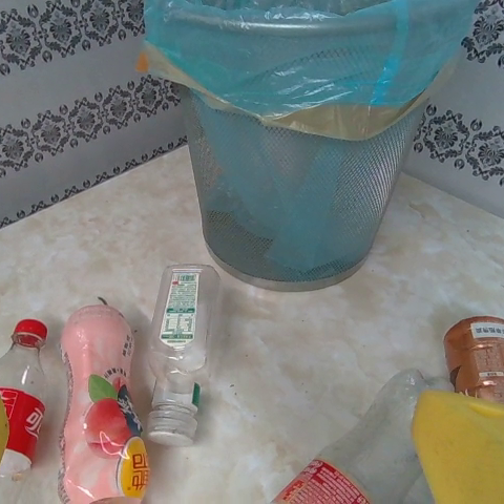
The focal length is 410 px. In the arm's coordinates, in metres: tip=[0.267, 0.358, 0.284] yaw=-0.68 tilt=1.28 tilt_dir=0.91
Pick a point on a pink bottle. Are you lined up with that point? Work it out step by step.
Pink bottle: pixel (103, 450)
Spot straight below the gripper: below the image
Error right in the image ≈ -0.087 m
Error up in the image ≈ 0.076 m
Image right, in the arm's axes = (cos(yaw), sin(yaw)) = (cos(-0.68), sin(-0.68)) = (0.778, -0.629)
Image up, in the arm's axes = (-sin(yaw), cos(yaw)) = (0.629, 0.778)
Move = error right × image right + error up × image up = -0.087 × (0.778, -0.629) + 0.076 × (0.629, 0.778) = (-0.020, 0.114) m
Target = tip + move = (0.267, 0.358) + (-0.020, 0.114) = (0.247, 0.472) m
Distance to move = √((-0.020)² + 0.114²) = 0.116 m
Lined up (within 0.02 m)? 0.116 ≥ 0.02, so no
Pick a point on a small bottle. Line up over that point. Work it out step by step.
Small bottle: pixel (184, 315)
Spot straight below the gripper: below the image
Error right in the image ≈ -0.033 m
Error up in the image ≈ 0.196 m
Image right, in the arm's axes = (cos(yaw), sin(yaw)) = (cos(-0.68), sin(-0.68)) = (0.778, -0.629)
Image up, in the arm's axes = (-sin(yaw), cos(yaw)) = (0.629, 0.778)
Move = error right × image right + error up × image up = -0.033 × (0.778, -0.629) + 0.196 × (0.629, 0.778) = (0.098, 0.173) m
Target = tip + move = (0.267, 0.358) + (0.098, 0.173) = (0.365, 0.531) m
Distance to move = √(0.098² + 0.173²) = 0.199 m
Lined up before moving (within 0.02 m)? 0.199 ≥ 0.02, so no
